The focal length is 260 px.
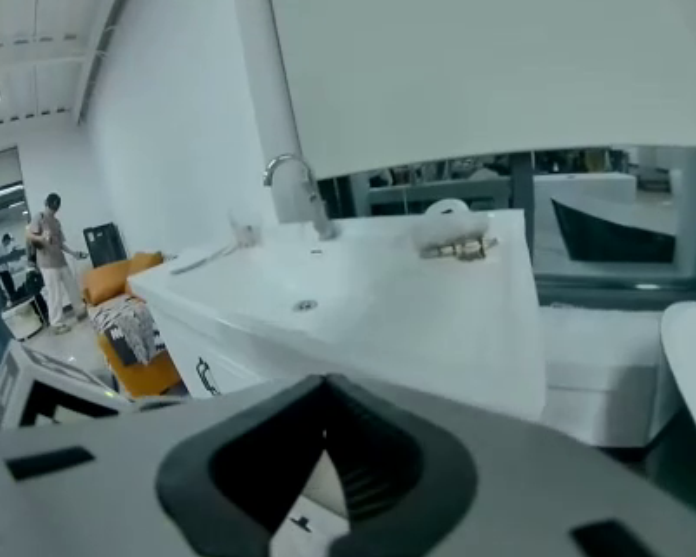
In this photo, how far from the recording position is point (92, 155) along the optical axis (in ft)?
7.412

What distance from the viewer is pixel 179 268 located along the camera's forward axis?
2.404 ft

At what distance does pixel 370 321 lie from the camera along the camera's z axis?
1.189 feet

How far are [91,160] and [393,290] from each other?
4.373 m

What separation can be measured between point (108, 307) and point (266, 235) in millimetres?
1689

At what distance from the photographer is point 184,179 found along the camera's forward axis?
3.806 ft

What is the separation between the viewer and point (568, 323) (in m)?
0.721

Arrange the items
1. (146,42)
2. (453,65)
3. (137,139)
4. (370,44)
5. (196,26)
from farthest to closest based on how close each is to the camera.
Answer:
(137,139) > (146,42) > (196,26) > (370,44) > (453,65)

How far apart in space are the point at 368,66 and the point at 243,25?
509 millimetres

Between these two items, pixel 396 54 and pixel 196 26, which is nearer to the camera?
pixel 396 54

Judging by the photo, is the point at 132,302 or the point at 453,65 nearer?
the point at 453,65

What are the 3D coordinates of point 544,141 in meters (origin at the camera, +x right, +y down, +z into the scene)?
(0.529, -0.342, 0.550)

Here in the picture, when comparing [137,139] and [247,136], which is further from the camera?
[137,139]

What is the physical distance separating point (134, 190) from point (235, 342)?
2.165 metres

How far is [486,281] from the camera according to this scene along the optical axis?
14.88 inches

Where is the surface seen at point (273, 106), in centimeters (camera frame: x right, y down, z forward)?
(-27.5, -63.5, 82.1)

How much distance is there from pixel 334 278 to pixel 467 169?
3.457 ft

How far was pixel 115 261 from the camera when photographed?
2456mm

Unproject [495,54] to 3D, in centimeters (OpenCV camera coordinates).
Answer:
(40.9, -57.5, 49.9)

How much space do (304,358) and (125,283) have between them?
235.1 cm

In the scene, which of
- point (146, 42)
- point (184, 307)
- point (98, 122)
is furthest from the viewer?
point (98, 122)

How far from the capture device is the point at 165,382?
3.553ft

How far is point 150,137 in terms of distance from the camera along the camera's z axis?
4.019ft
